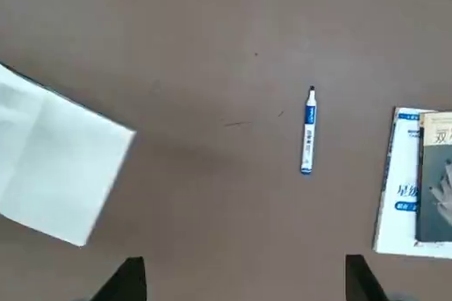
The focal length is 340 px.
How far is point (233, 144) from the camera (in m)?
0.533
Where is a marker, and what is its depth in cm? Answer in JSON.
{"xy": [312, 102], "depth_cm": 52.0}
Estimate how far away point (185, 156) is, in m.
0.534
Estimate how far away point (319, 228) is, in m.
0.557
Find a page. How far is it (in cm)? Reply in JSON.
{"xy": [75, 149], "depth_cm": 51.6}
